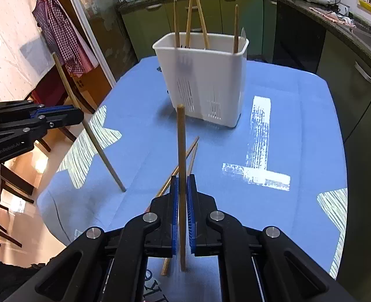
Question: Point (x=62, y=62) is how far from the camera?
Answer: 89.1 cm

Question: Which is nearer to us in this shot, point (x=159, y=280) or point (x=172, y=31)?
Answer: point (x=159, y=280)

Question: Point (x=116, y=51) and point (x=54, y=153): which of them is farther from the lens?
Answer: point (x=54, y=153)

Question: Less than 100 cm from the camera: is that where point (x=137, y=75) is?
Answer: yes

